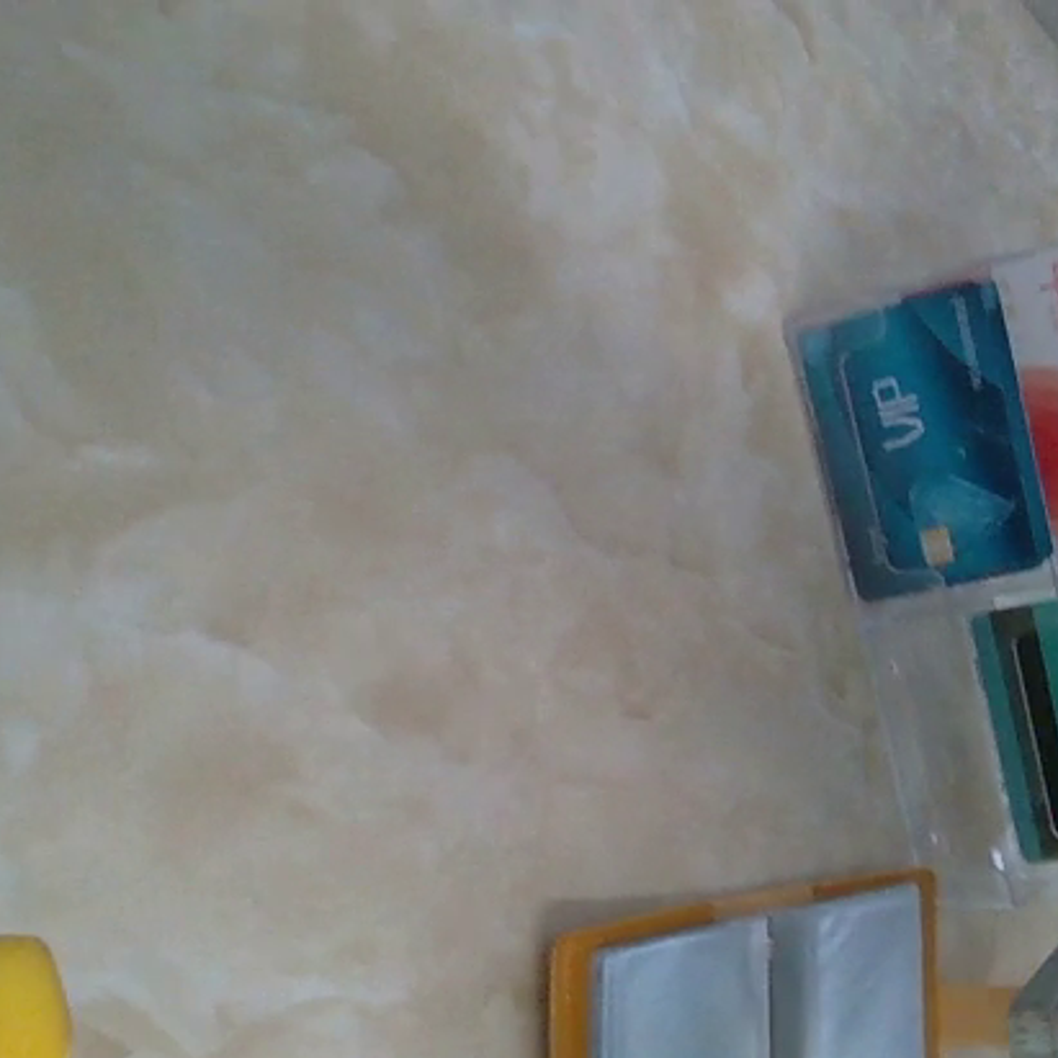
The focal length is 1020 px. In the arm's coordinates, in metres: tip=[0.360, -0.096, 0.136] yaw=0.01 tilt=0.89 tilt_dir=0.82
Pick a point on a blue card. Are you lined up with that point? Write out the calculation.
Blue card: at (912, 384)
Going straight down, the gripper lands at: (136, 882)
Error right in the image ≈ 0.204 m
Error up in the image ≈ 0.136 m
Image right, in the arm's axes = (cos(yaw), sin(yaw)) = (cos(0.01), sin(0.01)) = (1.000, 0.010)
Image up, in the arm's axes = (-sin(yaw), cos(yaw)) = (-0.010, 1.000)
Move = error right * image right + error up * image up = 0.204 * (1.000, 0.010) + 0.136 * (-0.010, 1.000) = (0.203, 0.138) m
New position = tip + move = (0.360, -0.096) + (0.203, 0.138) = (0.563, 0.042) m
Length of the move = sqrt(0.203^2 + 0.138^2) = 0.245 m
Lined up (within 0.02 m)? 0.245 >= 0.02, so no
